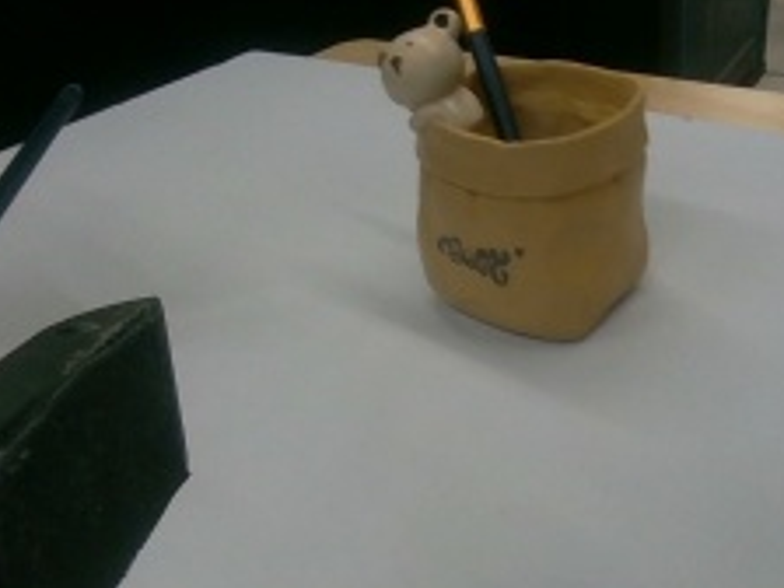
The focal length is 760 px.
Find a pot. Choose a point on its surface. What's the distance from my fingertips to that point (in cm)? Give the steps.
Where the fingertips would meet: at (545, 390), depth ≈ 11.2 cm
Pot: at (533, 218), depth ≈ 24.1 cm
Forward = object depth - fingertip depth = 24.1 - 11.2 = 12.9 cm
Right of the fingertips ≈ 0.6 cm
Down from the fingertips ≈ -4.7 cm
Total distance = √(forward² + right² + down²) = √(12.9² + 0.6² + (-4.7)²) = 13.7 cm
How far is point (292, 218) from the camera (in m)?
0.380
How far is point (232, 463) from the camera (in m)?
0.246
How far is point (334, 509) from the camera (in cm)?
22.5
